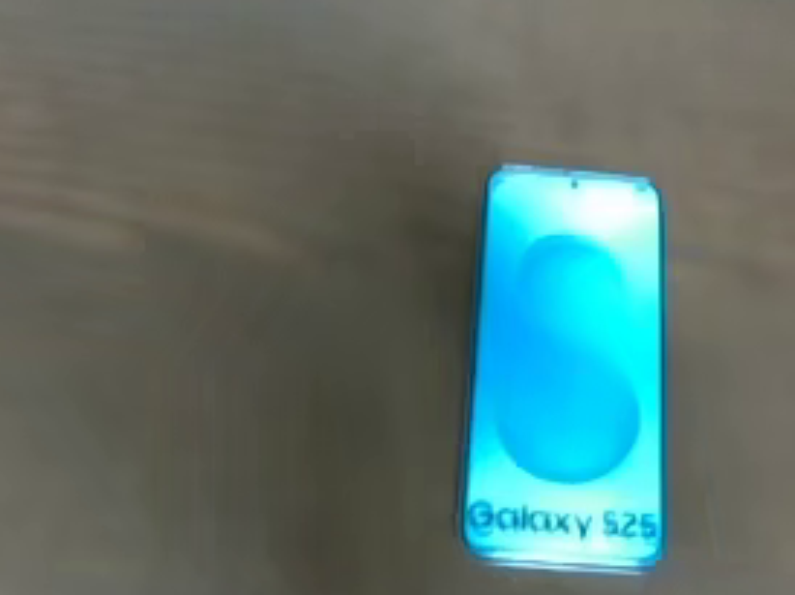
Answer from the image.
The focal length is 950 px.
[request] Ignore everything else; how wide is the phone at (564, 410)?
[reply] approximately 6.8 centimetres
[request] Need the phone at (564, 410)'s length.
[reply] approximately 14.8 centimetres
